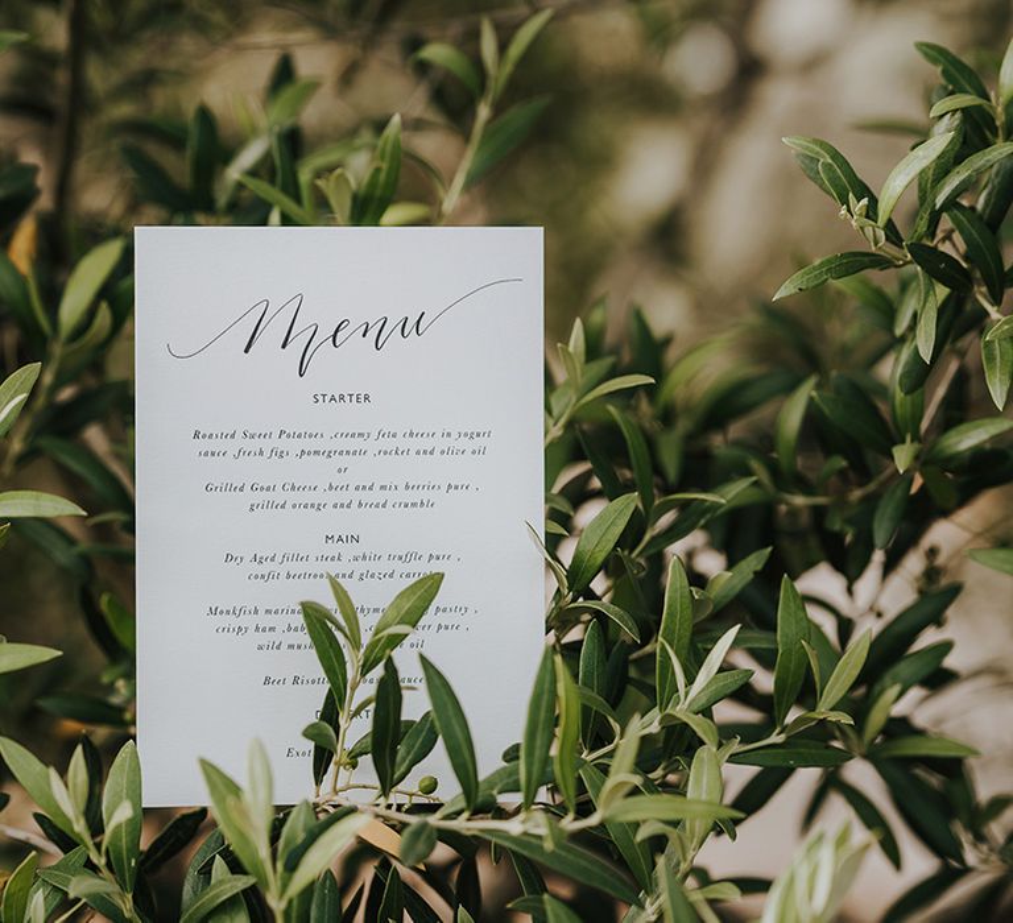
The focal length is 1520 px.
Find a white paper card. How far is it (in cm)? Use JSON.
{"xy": [330, 480], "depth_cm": 57.2}
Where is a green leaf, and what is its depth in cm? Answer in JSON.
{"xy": [453, 731], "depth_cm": 50.1}
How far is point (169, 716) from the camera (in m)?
0.570
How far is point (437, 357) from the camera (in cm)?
57.8
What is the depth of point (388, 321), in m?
0.578
